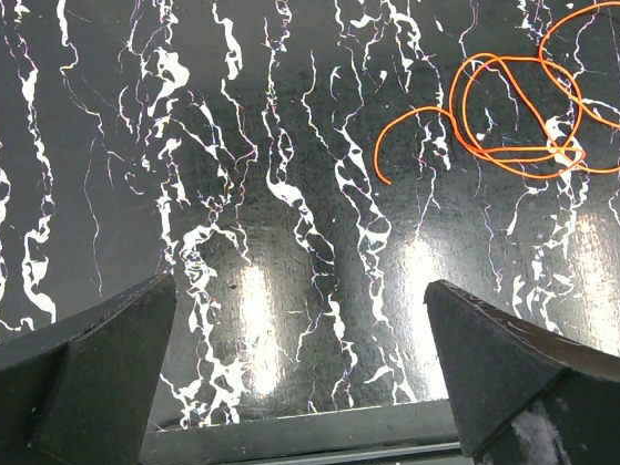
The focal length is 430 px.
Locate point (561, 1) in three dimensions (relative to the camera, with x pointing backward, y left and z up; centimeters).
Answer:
(-33.8, -19.8, 18.2)

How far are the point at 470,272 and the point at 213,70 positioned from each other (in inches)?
10.31

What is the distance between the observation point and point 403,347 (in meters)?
0.331

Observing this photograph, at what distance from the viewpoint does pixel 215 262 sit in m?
0.345

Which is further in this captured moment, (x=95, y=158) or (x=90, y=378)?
(x=95, y=158)

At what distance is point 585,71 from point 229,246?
310 millimetres

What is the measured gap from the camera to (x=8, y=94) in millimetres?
365

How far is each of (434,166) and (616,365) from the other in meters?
0.272

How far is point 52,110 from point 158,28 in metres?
0.113

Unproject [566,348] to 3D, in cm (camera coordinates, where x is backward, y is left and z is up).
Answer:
(-8.9, -5.3, -2.4)

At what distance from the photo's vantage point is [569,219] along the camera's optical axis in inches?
12.90

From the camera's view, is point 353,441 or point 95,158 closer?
point 353,441

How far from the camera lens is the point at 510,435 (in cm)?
9.3

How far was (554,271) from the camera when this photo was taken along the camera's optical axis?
0.326 m

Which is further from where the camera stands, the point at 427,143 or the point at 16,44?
the point at 16,44

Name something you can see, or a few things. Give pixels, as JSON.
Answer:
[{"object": "orange cable", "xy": [518, 155]}]

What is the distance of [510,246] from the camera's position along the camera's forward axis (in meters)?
0.330

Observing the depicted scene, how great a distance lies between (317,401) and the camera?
33.3 cm
